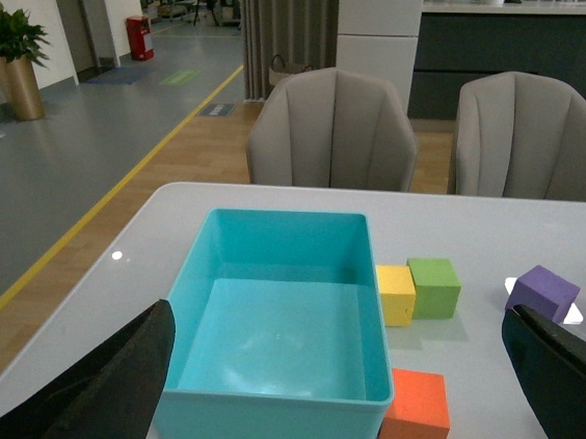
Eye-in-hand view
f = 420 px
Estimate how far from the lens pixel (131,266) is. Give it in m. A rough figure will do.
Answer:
0.69 meters.
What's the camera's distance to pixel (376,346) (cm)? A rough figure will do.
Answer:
Close to 43 centimeters.
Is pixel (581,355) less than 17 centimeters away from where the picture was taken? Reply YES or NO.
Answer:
YES
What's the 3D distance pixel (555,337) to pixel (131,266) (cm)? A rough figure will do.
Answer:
roughly 69 centimeters
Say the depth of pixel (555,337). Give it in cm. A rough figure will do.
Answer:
Somewhere near 8 centimeters.
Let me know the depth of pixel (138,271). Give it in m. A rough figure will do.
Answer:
Roughly 0.67 meters from the viewpoint.
